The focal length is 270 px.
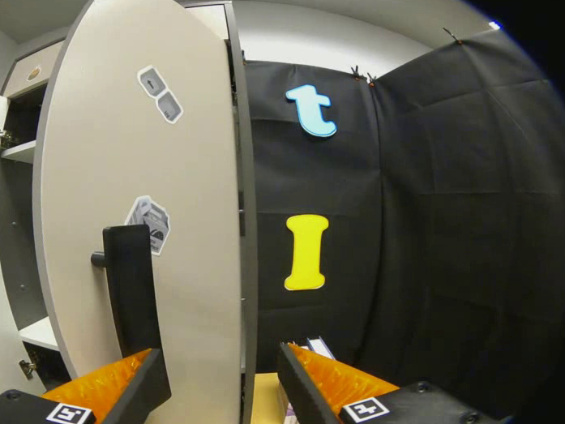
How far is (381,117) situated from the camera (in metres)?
1.08

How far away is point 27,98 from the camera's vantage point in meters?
0.30

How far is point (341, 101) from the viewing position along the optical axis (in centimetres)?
107.8

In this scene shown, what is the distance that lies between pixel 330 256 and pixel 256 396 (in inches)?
25.13

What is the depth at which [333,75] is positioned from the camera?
43.28 inches

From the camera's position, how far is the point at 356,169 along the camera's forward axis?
1.05m

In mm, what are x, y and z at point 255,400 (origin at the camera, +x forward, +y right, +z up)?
(587, -34, -635)

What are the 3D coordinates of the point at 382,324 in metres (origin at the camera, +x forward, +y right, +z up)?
(0.992, 0.471, -0.530)

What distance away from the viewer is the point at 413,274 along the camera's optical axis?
2.960 ft

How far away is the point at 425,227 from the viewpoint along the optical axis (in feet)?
2.89

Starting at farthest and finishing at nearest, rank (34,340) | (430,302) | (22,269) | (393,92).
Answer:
(393,92) > (430,302) > (22,269) > (34,340)

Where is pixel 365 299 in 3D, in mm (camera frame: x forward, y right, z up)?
(1055, 389, -417)

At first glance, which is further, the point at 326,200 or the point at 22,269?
the point at 326,200

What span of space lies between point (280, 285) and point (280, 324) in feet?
0.63

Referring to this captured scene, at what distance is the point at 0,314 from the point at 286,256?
91.4 cm

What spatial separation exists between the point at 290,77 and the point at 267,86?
13.4 centimetres

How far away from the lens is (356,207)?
1044 millimetres

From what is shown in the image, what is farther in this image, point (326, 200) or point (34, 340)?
point (326, 200)

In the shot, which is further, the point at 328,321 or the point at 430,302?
the point at 328,321

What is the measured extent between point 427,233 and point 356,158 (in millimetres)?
446

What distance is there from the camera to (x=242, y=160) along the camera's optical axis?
322 millimetres

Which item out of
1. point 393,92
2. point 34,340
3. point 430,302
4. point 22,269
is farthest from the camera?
point 393,92

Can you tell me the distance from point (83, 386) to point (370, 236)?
3.594 ft
